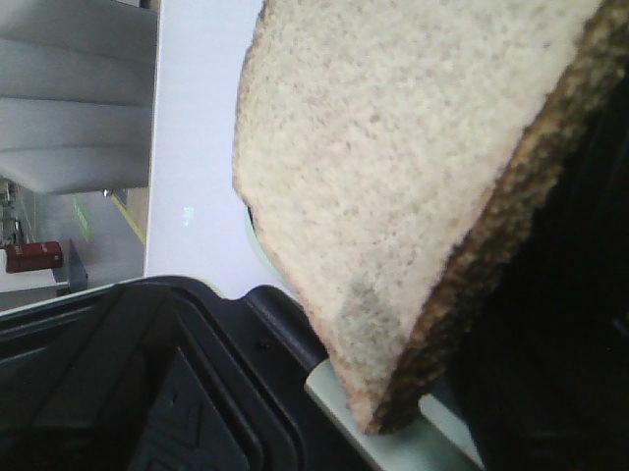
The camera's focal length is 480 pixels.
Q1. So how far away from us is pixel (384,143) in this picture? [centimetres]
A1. 12.0 cm.

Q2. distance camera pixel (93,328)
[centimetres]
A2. 8.8 cm.

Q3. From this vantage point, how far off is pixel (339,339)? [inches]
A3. 5.0 in.

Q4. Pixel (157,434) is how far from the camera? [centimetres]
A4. 14.1 cm.

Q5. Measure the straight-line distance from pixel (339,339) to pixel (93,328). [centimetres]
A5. 6.3 cm.

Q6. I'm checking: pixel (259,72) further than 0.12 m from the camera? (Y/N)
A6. Y.

